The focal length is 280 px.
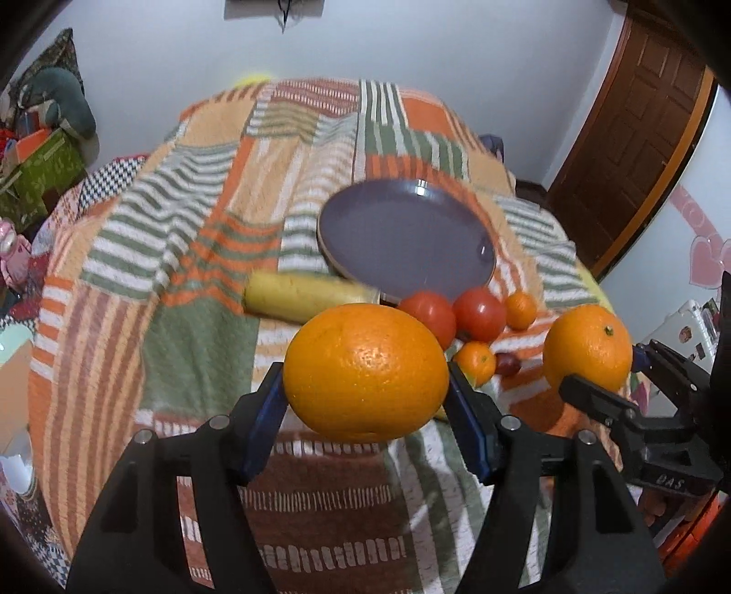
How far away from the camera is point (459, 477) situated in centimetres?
14.8

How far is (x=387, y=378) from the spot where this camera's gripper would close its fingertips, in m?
0.045

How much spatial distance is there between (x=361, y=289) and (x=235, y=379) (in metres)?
0.114

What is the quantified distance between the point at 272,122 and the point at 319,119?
0.091m

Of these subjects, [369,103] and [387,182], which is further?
[369,103]

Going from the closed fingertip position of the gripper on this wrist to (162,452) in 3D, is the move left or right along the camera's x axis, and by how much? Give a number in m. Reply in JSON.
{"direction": "left", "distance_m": 0.062}

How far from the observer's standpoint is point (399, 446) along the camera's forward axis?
0.535ft

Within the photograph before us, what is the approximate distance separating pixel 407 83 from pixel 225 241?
1352 millimetres

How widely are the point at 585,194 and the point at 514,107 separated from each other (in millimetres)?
846

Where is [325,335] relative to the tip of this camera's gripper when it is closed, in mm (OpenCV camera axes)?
(-14, -21, -36)

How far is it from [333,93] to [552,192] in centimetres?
208.4

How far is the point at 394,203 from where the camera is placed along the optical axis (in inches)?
13.02

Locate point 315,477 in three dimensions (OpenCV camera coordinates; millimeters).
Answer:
(-31, 109, 141)

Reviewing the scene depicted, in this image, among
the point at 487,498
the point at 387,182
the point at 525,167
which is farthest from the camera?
the point at 525,167

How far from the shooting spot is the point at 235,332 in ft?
0.670

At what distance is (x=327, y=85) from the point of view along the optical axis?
0.495 meters

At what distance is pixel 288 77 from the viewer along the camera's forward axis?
947mm

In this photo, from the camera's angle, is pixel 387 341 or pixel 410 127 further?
pixel 410 127

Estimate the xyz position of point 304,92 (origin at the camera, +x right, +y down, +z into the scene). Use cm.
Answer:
(-12.6, -40.9, 44.8)

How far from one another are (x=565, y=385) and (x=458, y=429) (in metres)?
0.091

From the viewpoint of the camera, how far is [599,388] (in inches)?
4.32

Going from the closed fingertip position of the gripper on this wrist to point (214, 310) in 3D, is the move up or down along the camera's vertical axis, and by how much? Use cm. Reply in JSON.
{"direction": "up", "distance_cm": 2.3}

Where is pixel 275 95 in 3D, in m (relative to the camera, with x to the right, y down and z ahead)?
(-0.172, -0.373, 0.409)

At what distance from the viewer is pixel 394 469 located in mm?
152

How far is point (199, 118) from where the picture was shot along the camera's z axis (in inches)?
14.20

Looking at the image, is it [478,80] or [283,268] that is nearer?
[283,268]

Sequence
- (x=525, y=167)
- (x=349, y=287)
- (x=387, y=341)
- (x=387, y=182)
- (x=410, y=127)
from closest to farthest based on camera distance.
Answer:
(x=387, y=341) < (x=349, y=287) < (x=387, y=182) < (x=410, y=127) < (x=525, y=167)
